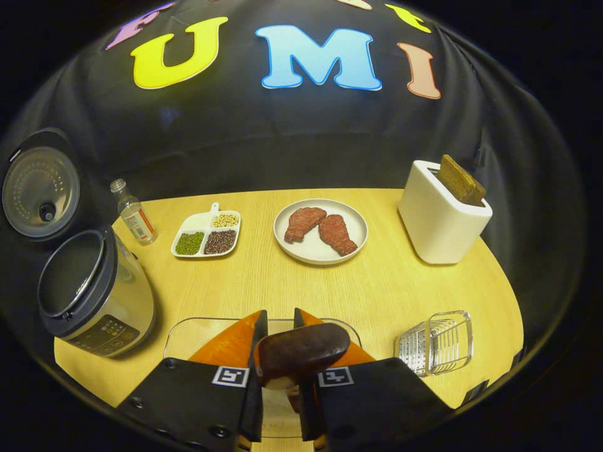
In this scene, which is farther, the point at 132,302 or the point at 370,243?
the point at 370,243

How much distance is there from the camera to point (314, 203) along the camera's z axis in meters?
0.509

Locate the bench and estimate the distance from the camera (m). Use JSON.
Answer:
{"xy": [380, 295], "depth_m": 0.319}

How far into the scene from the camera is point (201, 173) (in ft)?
1.863

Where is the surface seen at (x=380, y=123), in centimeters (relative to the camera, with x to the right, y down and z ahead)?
(27.1, -38.2, 54.8)

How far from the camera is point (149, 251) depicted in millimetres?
396

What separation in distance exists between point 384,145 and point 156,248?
779 millimetres

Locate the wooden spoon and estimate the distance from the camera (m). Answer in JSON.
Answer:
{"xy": [302, 351], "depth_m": 0.063}

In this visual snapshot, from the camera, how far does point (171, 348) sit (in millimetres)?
215

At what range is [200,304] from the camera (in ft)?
0.976

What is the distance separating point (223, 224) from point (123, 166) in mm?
497

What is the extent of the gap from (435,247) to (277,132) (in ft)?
1.710

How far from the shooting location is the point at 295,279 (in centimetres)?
35.1

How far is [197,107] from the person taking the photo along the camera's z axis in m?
0.424

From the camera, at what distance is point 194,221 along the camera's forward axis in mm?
468

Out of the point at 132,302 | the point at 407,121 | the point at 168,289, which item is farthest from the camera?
the point at 407,121

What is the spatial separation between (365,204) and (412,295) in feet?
1.050

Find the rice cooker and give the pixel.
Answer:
(98, 295)

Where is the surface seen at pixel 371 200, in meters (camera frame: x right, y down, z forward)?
(0.208, -0.085, 0.566)

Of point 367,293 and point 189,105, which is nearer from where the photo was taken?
point 367,293

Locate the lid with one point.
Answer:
(40, 185)
